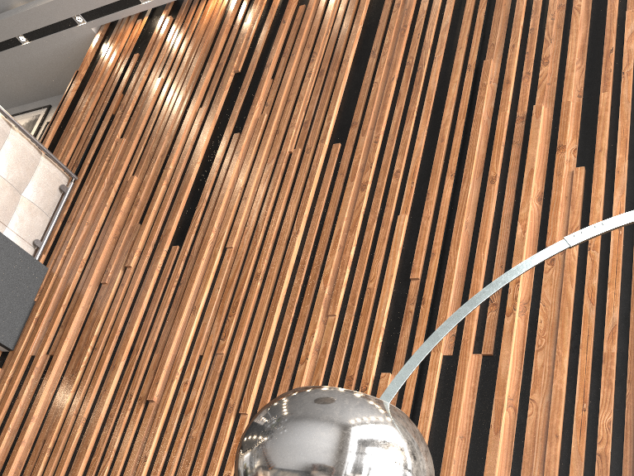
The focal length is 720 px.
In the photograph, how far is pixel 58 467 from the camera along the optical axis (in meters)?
3.63

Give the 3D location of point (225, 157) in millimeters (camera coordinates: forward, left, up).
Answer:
(4564, 569, 489)

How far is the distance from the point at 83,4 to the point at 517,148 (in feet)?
14.0

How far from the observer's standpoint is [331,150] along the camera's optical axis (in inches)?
163

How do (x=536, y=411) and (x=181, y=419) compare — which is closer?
(x=536, y=411)

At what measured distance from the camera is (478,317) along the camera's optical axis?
306 cm

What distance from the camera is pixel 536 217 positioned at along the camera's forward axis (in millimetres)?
3218

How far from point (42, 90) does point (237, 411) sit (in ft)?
16.8

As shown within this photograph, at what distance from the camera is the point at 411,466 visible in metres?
1.01

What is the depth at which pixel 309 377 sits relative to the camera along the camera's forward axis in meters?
3.26

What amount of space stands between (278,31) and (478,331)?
9.27 ft

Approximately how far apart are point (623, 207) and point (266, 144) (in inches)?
83.2

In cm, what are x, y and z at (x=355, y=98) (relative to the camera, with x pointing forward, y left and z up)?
(430, -22, 79)

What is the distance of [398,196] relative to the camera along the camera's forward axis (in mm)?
3689

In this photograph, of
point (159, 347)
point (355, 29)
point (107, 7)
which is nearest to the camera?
point (159, 347)

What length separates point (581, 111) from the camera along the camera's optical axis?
3.47 meters

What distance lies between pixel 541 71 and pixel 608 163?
715 millimetres

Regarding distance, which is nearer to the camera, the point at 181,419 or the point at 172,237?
the point at 181,419

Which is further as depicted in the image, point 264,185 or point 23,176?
point 23,176

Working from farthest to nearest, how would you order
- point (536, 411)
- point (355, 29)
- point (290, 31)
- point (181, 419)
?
1. point (290, 31)
2. point (355, 29)
3. point (181, 419)
4. point (536, 411)

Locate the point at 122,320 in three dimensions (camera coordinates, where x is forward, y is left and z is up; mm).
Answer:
(4091, 1112, -472)

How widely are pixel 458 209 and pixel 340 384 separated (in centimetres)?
98

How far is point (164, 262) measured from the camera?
4245 millimetres
